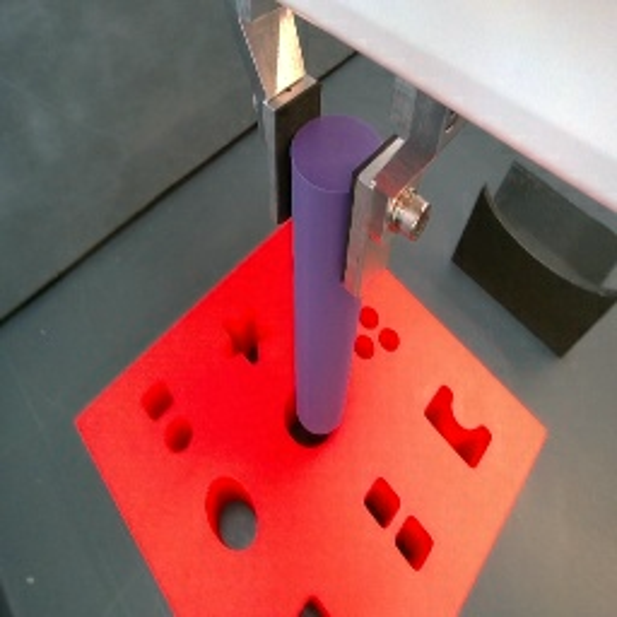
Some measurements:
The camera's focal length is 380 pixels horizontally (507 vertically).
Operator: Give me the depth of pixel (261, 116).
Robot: 5.5 inches
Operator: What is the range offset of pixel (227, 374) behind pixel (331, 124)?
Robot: 4.8 inches
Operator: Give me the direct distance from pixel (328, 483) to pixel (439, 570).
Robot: 2.9 inches
